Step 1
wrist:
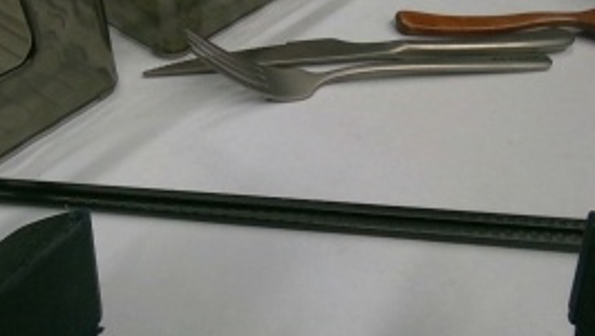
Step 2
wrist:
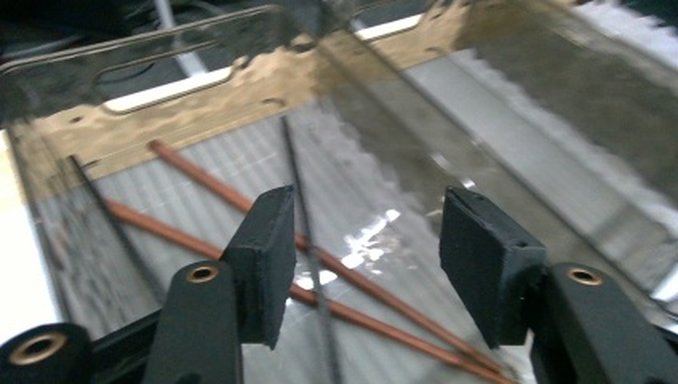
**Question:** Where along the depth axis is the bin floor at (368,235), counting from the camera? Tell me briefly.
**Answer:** Approximately 21.9 cm.

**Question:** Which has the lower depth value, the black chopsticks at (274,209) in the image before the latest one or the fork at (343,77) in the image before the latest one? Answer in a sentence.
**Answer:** The closer one is the black chopsticks.

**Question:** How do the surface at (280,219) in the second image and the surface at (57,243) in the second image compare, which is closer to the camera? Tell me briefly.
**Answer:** The surface at (280,219) in the second image, it seems.

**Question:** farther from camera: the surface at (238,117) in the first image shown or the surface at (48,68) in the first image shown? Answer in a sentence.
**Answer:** That's the surface at (238,117) in the first image shown.

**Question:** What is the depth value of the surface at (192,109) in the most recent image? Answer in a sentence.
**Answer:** The depth is 24.2 cm.

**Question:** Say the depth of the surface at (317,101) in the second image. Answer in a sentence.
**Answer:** I'd estimate 23.4 cm.

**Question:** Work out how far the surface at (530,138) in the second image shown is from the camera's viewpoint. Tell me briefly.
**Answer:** Somewhere near 29.1 cm.

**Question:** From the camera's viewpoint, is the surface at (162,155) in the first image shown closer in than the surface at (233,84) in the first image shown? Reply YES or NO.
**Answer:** YES

